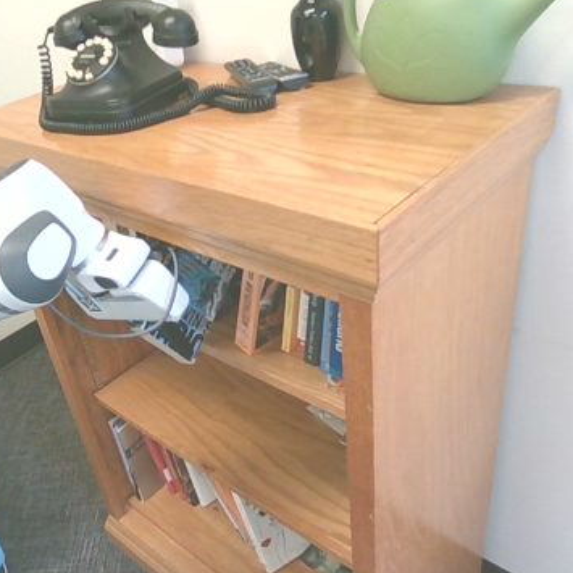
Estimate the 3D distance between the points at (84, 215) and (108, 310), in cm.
15.4
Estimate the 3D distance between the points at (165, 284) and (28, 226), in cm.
17.4
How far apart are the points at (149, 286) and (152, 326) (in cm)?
11.0
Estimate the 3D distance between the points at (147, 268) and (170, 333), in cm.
12.9
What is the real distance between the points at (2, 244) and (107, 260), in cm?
13.5
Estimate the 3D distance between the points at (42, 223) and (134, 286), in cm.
12.9
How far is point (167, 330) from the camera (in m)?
0.854
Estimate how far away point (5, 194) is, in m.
0.699
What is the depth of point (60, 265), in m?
0.696
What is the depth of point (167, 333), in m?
0.854
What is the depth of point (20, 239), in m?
0.669
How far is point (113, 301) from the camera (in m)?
0.832
